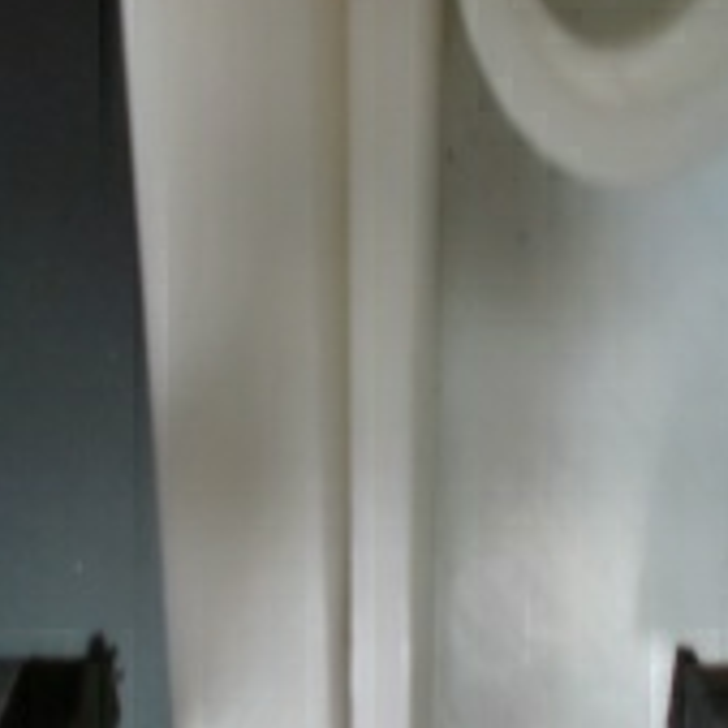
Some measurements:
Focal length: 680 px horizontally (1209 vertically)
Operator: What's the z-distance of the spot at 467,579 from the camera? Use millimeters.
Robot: about 101 millimeters
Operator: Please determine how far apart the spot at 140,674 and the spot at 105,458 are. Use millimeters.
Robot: about 23 millimeters
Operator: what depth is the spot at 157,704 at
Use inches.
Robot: about 4.8 inches
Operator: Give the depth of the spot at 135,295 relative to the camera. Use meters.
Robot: about 0.106 meters
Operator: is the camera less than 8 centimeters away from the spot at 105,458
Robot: no
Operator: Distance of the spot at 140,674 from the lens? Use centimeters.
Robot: about 12.0 centimeters
